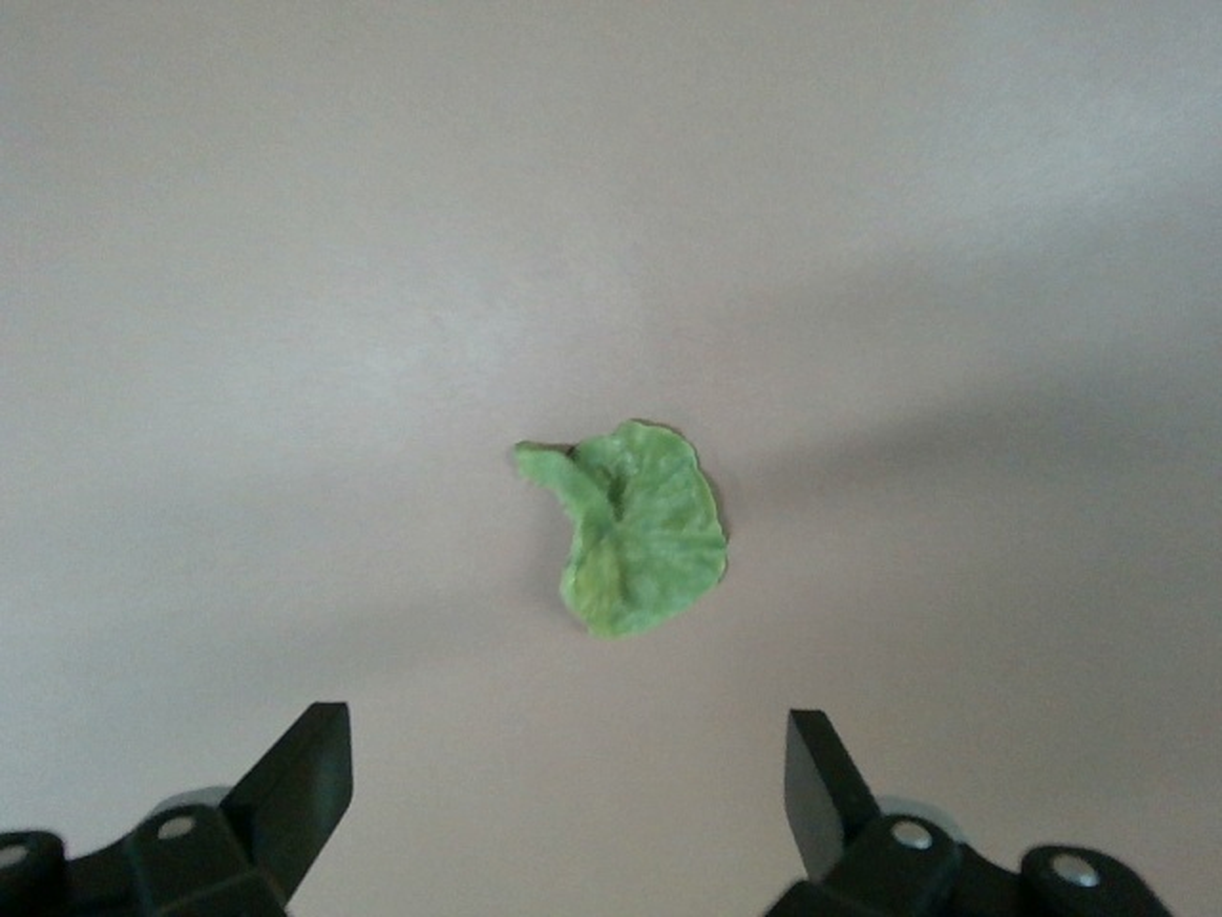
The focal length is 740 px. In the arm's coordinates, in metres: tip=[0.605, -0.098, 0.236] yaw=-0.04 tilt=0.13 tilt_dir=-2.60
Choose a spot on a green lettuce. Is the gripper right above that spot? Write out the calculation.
Green lettuce: at (646, 553)
Going straight down, the gripper lands at: (643, 514)
Gap right in the image ~ 0.001 m
Gap up in the image ~ -0.021 m
Image right, in the arm's axes = (cos(yaw), sin(yaw)) = (cos(-0.04), sin(-0.04)) = (0.999, -0.040)
Image up, in the arm's axes = (-sin(yaw), cos(yaw)) = (0.040, 0.999)
Move = gap right * image right + gap up * image up = 0.001 * (0.999, -0.040) + (-0.021) * (0.040, 0.999) = (0.000, -0.021) m
New position = tip + move = (0.605, -0.098) + (0.000, -0.021) = (0.605, -0.119) m
Length of the move = sqrt(0.000**2 + (-0.021)**2) = 0.021 m
Lined up (within 0.02 m)? 0.021 >= 0.02, so no
